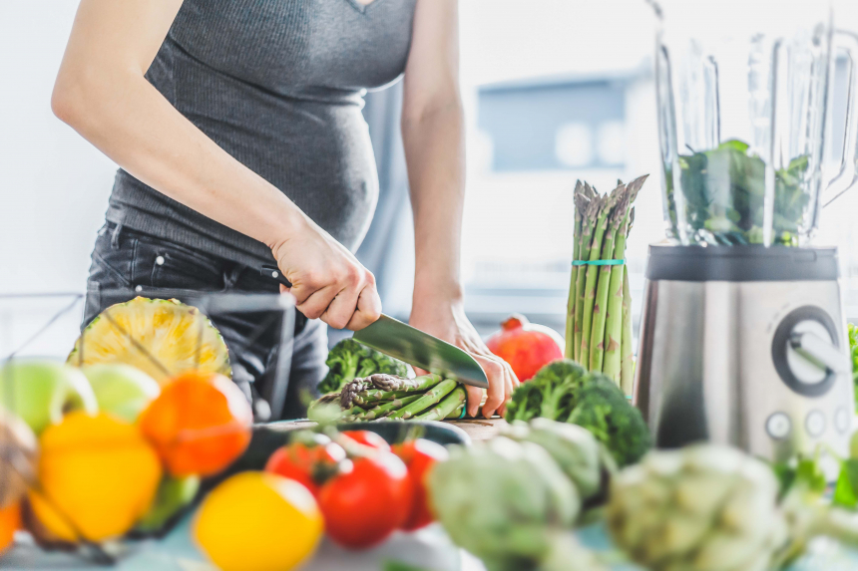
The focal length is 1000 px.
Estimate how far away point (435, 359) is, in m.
1.028
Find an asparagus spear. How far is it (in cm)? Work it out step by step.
Pixel: (606, 284)
Opposite edges: (592, 370), (622, 186)
Span in pixels = sqrt((622 - 592)**2 + (370 - 186)**2) = 186 px
True span ~ 20.3 cm
Distance from the camera = focal length * true span / span in pixels = 1000 * 20.3 / 186 = 109.1 cm
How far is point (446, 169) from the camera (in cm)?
129.8
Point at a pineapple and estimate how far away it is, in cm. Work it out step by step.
Pixel: (153, 339)
Opposite edges: (81, 335), (224, 345)
Span in pixels = sqrt((224 - 81)**2 + (345 - 335)**2) = 143 px
True span ~ 14.6 cm
Distance from the camera = focal length * true span / span in pixels = 1000 * 14.6 / 143 = 102.1 cm
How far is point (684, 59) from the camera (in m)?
0.890
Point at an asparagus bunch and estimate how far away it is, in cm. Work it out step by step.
Pixel: (602, 283)
Opposite edges: (600, 371), (618, 181)
Span in pixels = sqrt((618 - 600)**2 + (371 - 181)**2) = 191 px
True span ~ 20.9 cm
Distance from the camera = focal length * true span / span in pixels = 1000 * 20.9 / 191 = 109.4 cm
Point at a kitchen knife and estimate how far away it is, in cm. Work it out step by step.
Pixel: (411, 346)
Opposite edges: (261, 274), (487, 382)
Span in pixels = sqrt((487 - 261)**2 + (382 - 274)**2) = 250 px
True span ~ 25.7 cm
Distance from the camera = focal length * true span / span in pixels = 1000 * 25.7 / 250 = 102.8 cm
